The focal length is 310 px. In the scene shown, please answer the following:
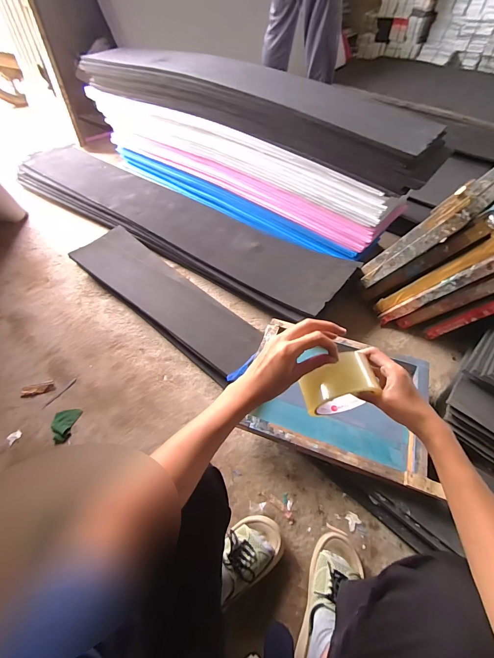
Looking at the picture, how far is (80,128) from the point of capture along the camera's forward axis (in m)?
1.706

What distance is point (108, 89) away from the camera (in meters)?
1.441

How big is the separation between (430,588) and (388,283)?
833mm

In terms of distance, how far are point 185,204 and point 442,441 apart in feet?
4.252

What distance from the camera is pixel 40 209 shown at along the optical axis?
4.679 feet

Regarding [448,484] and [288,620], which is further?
[288,620]

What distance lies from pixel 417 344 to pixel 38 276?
53.56 inches

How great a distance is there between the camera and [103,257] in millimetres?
1151

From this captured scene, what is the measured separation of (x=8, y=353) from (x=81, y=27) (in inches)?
66.76

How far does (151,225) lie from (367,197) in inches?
32.12

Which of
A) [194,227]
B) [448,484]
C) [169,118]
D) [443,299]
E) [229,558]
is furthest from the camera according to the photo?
[169,118]

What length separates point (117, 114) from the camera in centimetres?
156.2

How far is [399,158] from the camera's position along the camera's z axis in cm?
83.7

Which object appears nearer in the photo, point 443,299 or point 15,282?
point 443,299

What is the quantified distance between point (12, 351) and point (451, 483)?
111.1 cm

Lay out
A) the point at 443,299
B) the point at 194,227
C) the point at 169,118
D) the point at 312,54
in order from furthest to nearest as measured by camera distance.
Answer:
the point at 312,54 > the point at 169,118 > the point at 194,227 > the point at 443,299

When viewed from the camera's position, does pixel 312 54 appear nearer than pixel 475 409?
No

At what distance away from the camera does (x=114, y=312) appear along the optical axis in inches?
41.58

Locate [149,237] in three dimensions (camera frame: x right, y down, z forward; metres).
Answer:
(-0.381, -0.358, 1.208)

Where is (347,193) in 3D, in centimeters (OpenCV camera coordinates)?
(32.5, -43.9, 100.4)

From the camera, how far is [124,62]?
49.49 inches

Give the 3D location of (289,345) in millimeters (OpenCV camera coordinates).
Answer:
(49, 19, 358)

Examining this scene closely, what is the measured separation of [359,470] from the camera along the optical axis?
682 mm
